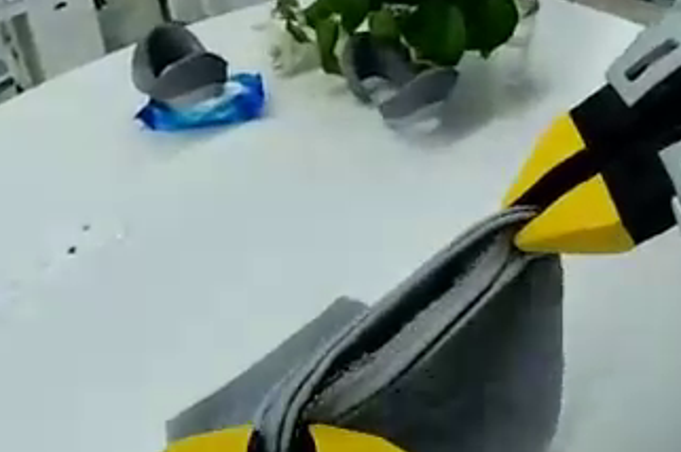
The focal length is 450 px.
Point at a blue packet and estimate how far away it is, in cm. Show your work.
Location: (237, 102)
Edge pixels: (145, 126), (263, 91)
Size in pixels = √((263 - 145)² + (126 - 91)²) = 123 px
True size ≈ 16.7 cm
Depth = focal length · true size / size in pixels = 450 · 16.7 / 123 = 61.1 cm
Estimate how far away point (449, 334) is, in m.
0.140
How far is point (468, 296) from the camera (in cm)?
14.9
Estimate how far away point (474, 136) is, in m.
0.523
